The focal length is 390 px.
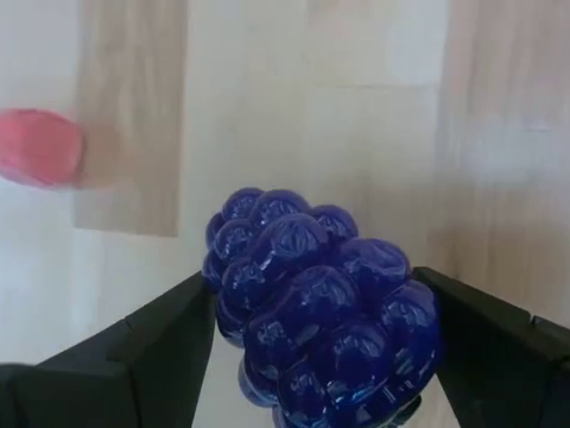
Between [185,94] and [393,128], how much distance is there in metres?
0.07

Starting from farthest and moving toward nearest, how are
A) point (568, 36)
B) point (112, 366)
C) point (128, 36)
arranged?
point (128, 36) → point (568, 36) → point (112, 366)

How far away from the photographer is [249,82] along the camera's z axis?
135 millimetres

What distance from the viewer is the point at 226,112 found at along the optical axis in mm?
137

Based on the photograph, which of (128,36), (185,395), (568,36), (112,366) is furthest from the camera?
(128,36)

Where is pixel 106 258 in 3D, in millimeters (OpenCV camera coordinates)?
(-71, 18, 150)

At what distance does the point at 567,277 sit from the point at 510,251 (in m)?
0.02

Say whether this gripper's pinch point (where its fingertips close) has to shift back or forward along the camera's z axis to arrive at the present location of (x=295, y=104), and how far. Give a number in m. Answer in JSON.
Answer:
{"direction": "forward", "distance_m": 0.023}

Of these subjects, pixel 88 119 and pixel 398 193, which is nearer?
pixel 398 193

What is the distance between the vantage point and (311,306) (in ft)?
0.26

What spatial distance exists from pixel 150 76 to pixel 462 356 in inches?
5.28

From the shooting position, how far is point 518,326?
7.0 centimetres

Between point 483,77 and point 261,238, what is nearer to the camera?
point 261,238

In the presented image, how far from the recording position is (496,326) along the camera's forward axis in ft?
0.23

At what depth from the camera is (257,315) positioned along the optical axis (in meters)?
0.08

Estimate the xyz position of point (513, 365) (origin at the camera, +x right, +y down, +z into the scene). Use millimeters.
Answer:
(39, 26, 66)

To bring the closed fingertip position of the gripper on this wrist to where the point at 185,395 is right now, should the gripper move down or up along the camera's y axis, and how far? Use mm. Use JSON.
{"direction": "down", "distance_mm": 19}

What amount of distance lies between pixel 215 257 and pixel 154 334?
31mm

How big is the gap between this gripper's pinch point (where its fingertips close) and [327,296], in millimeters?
31

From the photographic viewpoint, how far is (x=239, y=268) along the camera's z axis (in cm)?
8.6

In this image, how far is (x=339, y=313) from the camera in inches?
3.08

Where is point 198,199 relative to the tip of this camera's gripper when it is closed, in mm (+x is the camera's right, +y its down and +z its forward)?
(-40, -25, 32)

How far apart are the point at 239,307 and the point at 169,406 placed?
0.02 metres

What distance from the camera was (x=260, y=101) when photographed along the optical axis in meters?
0.13

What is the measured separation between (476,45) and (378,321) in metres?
0.09

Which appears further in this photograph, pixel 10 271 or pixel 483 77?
pixel 10 271

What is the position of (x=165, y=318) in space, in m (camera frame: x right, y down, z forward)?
(-0.023, 0.020, 0.074)
